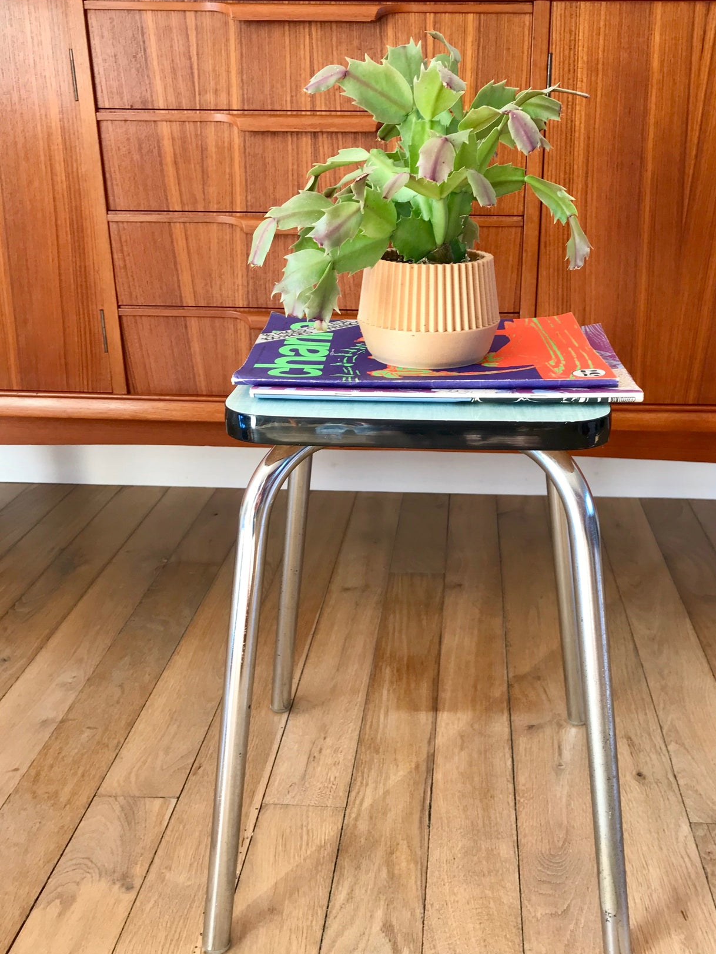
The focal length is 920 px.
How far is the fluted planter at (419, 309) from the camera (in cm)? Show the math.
Edges: (357, 313), (499, 313)
Physical size ≈ 12.0 cm
Size in pixels = 499 - 357 = 142 px
Distance = focal length · physical size / size in pixels = 920 · 12.0 / 142 = 77.7 cm
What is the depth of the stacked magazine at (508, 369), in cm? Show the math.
Edges: (232, 374), (629, 374)
Physical size ≈ 33.7 cm
Size in pixels = 629 - 232 = 397 px
Distance = focal length · physical size / size in pixels = 920 · 33.7 / 397 = 78.1 cm
